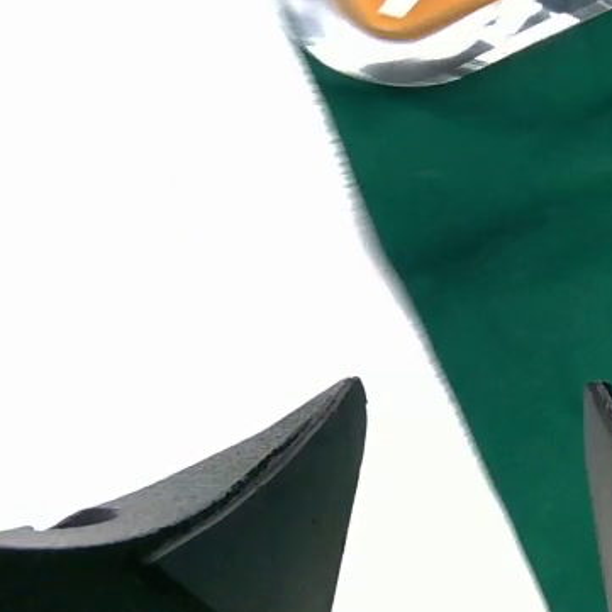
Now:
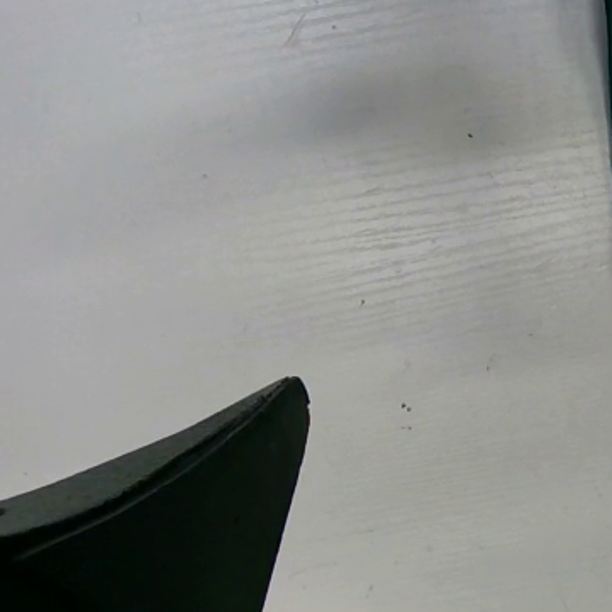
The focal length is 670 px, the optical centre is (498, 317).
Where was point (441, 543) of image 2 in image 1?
out of view
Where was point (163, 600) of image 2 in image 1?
on the gripper
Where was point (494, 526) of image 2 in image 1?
out of view
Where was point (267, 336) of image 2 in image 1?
hidden
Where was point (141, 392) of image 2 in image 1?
out of view
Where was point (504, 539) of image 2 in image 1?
out of view
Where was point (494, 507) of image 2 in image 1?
out of view
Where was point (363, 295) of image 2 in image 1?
hidden
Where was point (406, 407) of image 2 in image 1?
out of view
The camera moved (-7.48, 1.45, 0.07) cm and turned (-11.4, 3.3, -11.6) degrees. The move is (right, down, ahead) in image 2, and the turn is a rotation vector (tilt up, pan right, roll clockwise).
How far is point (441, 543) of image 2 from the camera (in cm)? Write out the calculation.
In image 1: out of view, so can't triangulate
Estimated depth ≈ 31.7 cm
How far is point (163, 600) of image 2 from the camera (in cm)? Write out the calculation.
In image 1: it moves with the camera, so can't triangulate
Estimated depth ≈ 8.6 cm
